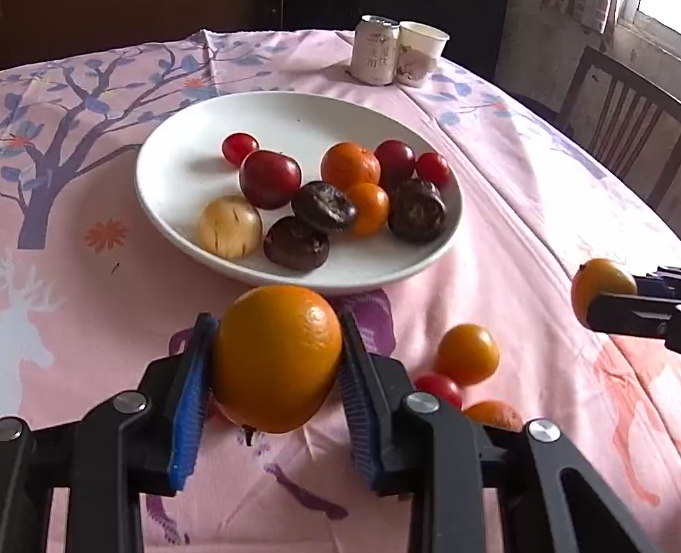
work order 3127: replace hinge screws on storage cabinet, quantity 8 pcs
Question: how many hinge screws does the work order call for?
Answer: it calls for 8 pcs.

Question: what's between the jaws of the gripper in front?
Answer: it's holding a round orange fruit.

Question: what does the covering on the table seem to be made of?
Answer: it looks like it's made of a printed pink fabric.

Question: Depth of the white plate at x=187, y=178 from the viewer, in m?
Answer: Around 0.303 m

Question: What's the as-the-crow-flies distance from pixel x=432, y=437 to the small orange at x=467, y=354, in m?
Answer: Around 0.154 m

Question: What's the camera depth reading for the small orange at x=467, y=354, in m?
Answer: Around 0.220 m

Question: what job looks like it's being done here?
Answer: it looks like round fruits are being picked up and sorted or moved around the table.

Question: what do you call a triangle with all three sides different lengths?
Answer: a scalene triangle

